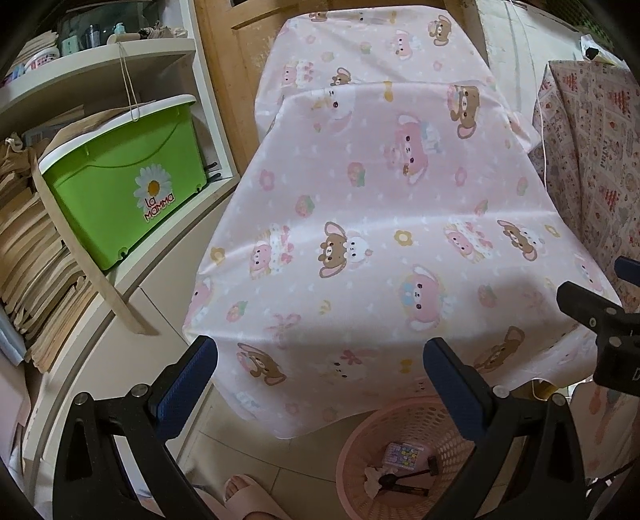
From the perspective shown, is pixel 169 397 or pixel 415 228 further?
pixel 415 228

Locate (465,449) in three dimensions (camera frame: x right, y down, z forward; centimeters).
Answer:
(26.1, 32.4, 28.5)

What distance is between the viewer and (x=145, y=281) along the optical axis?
0.393m

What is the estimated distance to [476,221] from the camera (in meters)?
0.307

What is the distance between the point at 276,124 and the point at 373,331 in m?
0.252

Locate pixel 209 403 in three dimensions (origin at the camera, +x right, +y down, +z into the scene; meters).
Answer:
(-0.303, 0.379, 0.555)

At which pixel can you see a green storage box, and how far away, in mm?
[120,176], 340 mm

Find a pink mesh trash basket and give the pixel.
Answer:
[360,472]

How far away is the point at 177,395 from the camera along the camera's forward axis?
0.065m

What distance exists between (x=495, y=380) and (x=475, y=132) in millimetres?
336

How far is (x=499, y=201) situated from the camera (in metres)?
0.291

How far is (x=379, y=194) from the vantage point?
31.2 cm

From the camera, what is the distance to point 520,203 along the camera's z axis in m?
0.286

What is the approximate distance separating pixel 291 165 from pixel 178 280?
37.0 centimetres

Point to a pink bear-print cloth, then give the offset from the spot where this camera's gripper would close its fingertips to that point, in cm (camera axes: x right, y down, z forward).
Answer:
(380, 224), offset (8.5, -9.3, 19.7)

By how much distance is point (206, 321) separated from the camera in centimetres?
25.3

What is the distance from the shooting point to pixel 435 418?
1.098 ft

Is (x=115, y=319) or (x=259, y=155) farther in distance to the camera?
(x=115, y=319)

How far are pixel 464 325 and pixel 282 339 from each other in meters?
0.169

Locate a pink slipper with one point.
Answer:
(248, 496)
